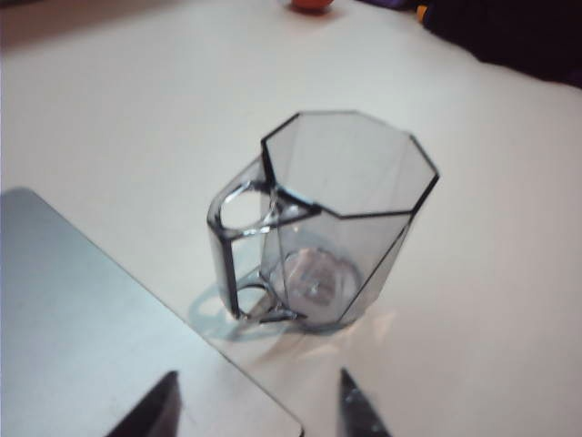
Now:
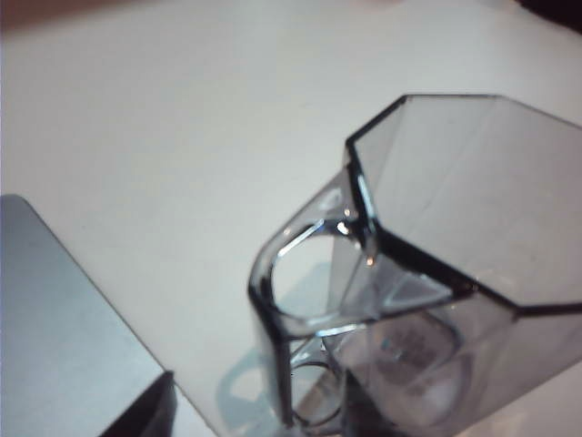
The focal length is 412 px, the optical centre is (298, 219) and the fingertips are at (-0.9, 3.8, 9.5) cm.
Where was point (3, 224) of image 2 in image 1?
[16, 210]
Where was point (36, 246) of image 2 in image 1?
[49, 225]
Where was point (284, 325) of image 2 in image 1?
[227, 234]
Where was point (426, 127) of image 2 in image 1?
[314, 131]
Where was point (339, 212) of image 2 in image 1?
[257, 177]
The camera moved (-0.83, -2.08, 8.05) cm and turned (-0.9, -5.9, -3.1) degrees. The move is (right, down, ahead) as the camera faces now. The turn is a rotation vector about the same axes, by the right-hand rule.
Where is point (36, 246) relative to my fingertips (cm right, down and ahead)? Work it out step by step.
Match in image 1: (49, 225)
Lens distortion: small
Without the rotation = (49, 225) rotated by (0.9, 5.9, 3.1) degrees = (104, 207)
Parallax in x = 104 - 36 = 68 px
Pixels from centre = 104 - 298 = -194 px
Depth = (focal length × move right - pixels from centre × move ahead) / parallax = (412 × (-0.83) - (-194) × 8.05) / 68 = (-341.96 - (-1561.7)) / 68 = 1219.74 / 68 = 17.9 cm
Right of the camera = (x - centre x) × depth / focal length = (36 - 298) × 17.9 / 412 = -11.4 cm
Down from the camera = (y - centre y) × depth / focal length = (246 - 219) × 17.9 / 412 = 1.2 cm
From the fingertips = (right, down, depth) - fingertips = (-11.4, 1.2, 17.9) - (-0.9, 3.8, 9.5) = (-10.5, -2.6, 8.4) cm
Between the fingers? no
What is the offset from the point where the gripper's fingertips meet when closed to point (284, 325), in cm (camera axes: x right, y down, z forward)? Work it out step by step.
Match in image 1: (227, 234)
Lens distortion: small
Without the rotation = (227, 234) rotated by (0.9, 5.9, 3.1) degrees = (270, 225)
Parallax in y = 225 - 325 = -100 px
Pixels from centre = 225 - 219 = 6 px
Depth = (focal length × move down - pixels from centre × move ahead) / parallax = (412 × (-2.08) - 6 × 8.05) / (-100) = (-856.96 - 48.3) / (-100) = -905.26 / (-100) = 9.1 cm
Right of the camera = (x - centre x) × depth / focal length = (284 - 298) × 9.1 / 412 = -0.3 cm
Down from the camera = (y - centre y) × depth / focal length = (325 - 219) × 9.1 / 412 = 2.3 cm
From the fingertips = (right, down, depth) - fingertips = (-0.3, 2.3, 9.1) - (-0.9, 3.8, 9.5) = (0.6, -1.5, -0.4) cm
Between the fingers? maybe
